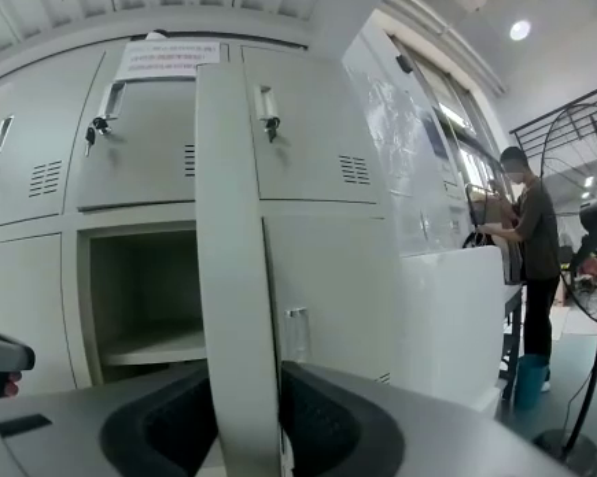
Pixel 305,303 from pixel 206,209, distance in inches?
11.0

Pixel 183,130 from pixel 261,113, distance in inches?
6.0

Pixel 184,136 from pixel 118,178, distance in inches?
5.1

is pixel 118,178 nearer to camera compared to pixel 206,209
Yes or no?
No.

